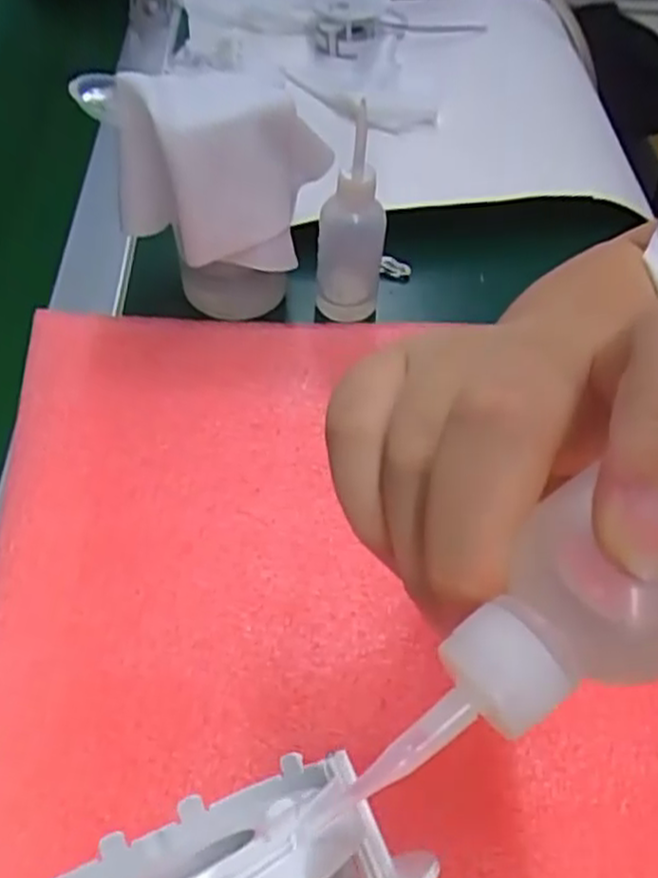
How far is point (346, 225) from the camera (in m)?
0.377
